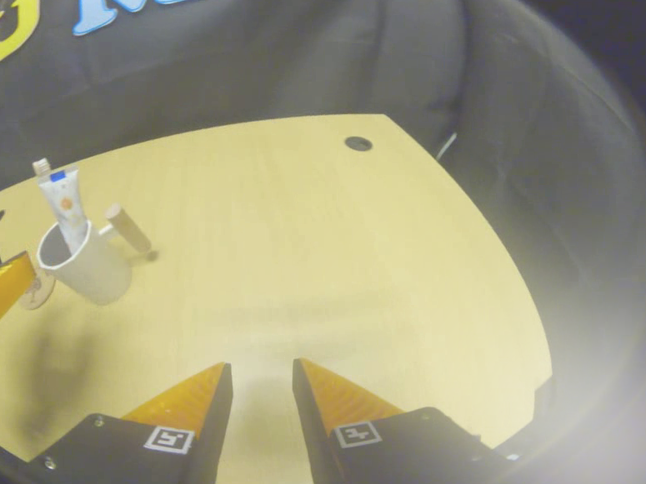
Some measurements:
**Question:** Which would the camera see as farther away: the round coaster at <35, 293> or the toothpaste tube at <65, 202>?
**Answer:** The round coaster is the more distant one.

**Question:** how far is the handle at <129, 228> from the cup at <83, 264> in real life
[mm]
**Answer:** Around 67 mm.

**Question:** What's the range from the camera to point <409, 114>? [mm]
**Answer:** Estimated at 624 mm.

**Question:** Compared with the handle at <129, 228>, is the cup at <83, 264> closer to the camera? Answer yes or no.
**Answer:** Yes

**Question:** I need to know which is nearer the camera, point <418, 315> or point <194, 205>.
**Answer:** Closer: point <418, 315>

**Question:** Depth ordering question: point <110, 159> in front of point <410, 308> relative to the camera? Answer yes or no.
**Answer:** No

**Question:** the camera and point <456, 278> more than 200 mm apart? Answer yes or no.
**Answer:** Yes

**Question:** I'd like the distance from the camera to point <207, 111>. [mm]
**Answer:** About 477 mm from the camera.

